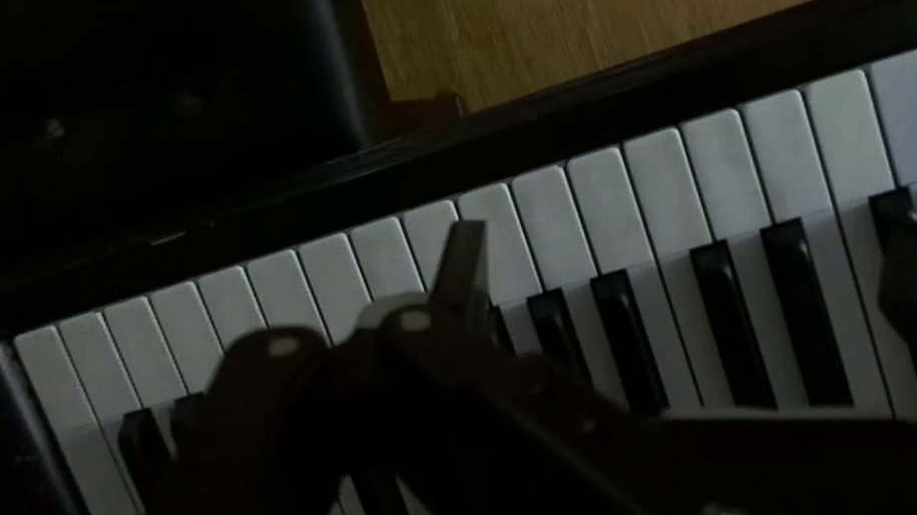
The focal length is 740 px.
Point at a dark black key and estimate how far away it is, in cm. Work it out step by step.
Position in the image: (784, 238)
Edge pixels: (779, 224), (831, 404)
Span in pixels = √((831 − 779)² + (404 − 224)²) = 187 px
Actual span ≈ 7.7 cm
Depth = focal length × actual span ÷ span in pixels = 740 × 7.7 ÷ 187 = 30.5 cm
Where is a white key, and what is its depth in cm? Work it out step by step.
Position in the image: (597, 168)
Edge pixels: (591, 154), (672, 406)
Span in pixels = √((672 − 591)² + (406 − 154)²) = 265 px
Actual span ≈ 10.9 cm
Depth = focal length × actual span ÷ span in pixels = 740 × 10.9 ÷ 265 = 30.4 cm
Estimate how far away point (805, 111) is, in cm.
27.7
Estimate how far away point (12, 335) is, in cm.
33.5
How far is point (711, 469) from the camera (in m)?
0.08
